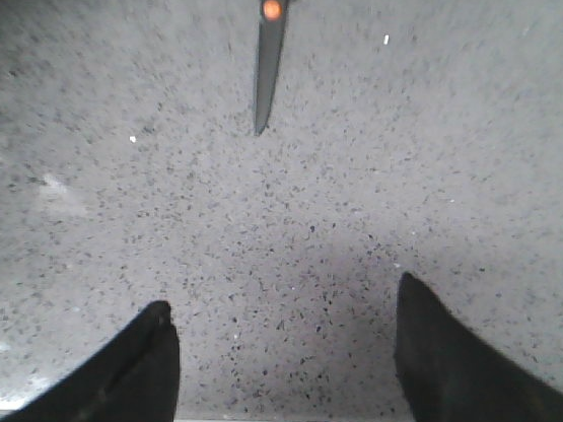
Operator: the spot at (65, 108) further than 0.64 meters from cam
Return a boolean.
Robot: False
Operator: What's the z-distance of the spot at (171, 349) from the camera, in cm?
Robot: 10.8 centimeters
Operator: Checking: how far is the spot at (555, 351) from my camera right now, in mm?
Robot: 258 millimeters
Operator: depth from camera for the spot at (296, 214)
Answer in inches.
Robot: 10.5 inches
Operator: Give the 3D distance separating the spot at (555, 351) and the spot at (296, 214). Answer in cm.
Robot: 14.8 centimeters
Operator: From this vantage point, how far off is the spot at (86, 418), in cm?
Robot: 7.0 centimeters
